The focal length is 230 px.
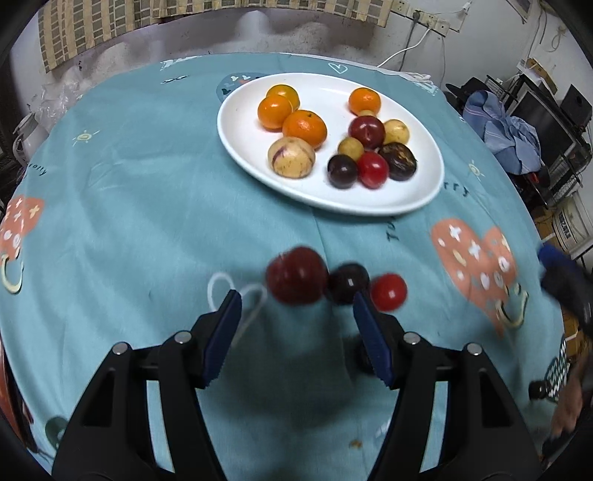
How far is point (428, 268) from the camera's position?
0.175 meters

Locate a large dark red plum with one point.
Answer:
(296,276)

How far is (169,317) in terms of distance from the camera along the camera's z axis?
0.133 meters

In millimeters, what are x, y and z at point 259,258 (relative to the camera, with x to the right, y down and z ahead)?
(-27, 17, 165)

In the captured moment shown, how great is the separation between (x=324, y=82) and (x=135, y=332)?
372 mm

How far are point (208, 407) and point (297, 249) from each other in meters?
0.123

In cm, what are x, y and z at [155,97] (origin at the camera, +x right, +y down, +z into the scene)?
(-21.6, -21.2, 25.2)

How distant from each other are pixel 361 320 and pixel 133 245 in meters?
0.175

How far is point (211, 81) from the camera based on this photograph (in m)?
0.279

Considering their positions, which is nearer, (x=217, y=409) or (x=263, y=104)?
(x=217, y=409)

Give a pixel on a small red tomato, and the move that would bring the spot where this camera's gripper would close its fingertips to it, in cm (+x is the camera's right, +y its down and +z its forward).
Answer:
[372, 168], offset (6.8, -9.4, 5.9)

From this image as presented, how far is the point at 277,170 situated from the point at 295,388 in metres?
0.169

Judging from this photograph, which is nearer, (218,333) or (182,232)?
(218,333)

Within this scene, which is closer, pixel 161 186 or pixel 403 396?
pixel 403 396

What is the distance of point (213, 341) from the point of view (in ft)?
0.244

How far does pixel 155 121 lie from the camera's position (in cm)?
22.4

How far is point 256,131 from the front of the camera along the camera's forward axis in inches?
9.01

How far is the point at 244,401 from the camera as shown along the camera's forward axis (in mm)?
115

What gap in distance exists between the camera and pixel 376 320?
8.7cm

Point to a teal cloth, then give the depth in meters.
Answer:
(148,207), 0.169 meters

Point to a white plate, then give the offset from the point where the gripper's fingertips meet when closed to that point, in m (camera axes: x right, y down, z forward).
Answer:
(418,195), offset (0.115, -0.071, 0.058)
